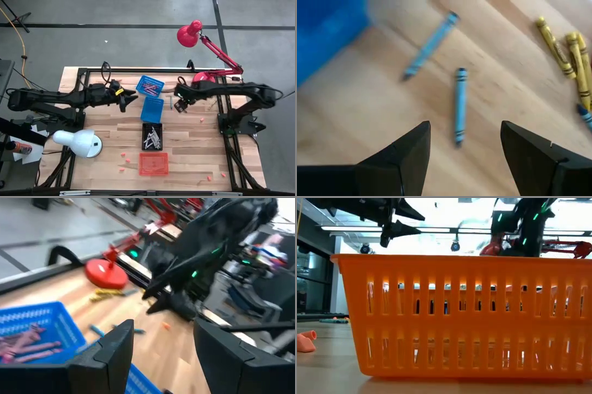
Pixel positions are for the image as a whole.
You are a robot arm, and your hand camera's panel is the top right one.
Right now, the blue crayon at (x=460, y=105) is 4 in from the gripper tips.
